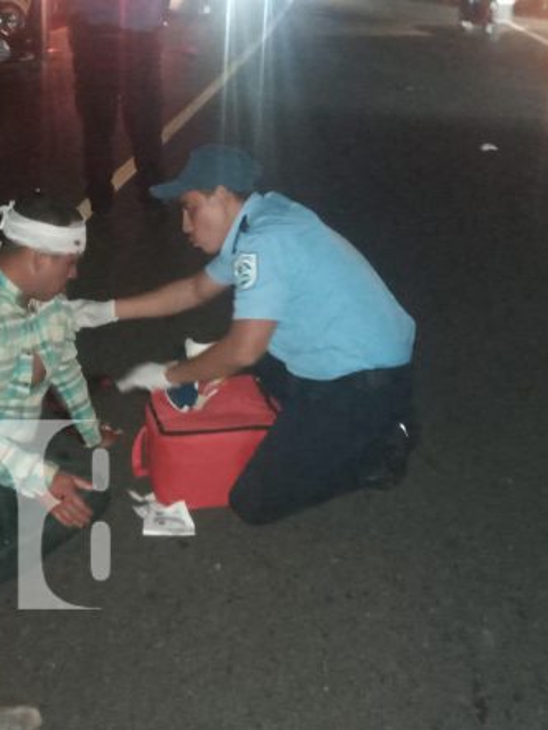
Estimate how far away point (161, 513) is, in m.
4.102
